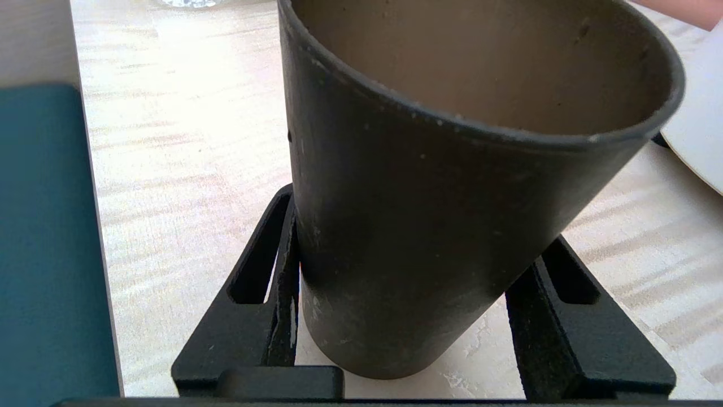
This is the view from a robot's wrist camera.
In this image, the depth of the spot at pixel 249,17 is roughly 32.4 centimetres.
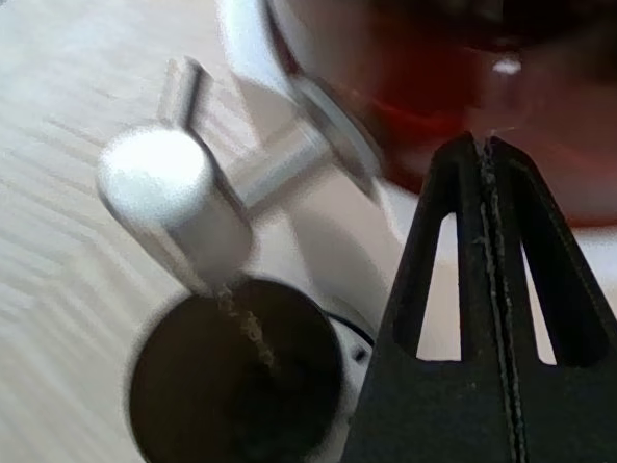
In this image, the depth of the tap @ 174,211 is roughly 14.5 centimetres.
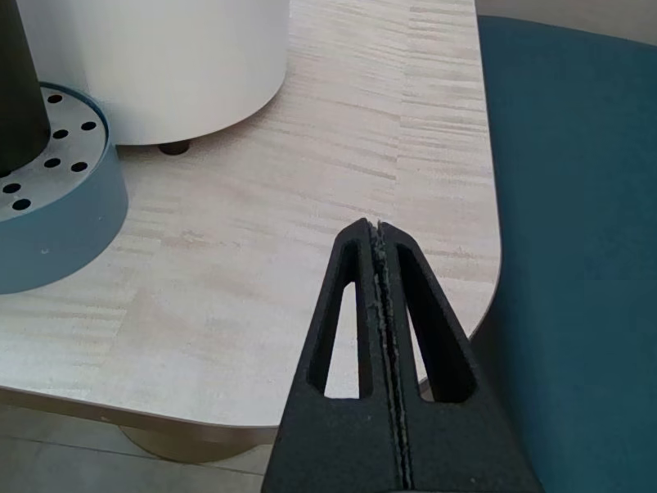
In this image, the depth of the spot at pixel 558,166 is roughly 84.8 centimetres.
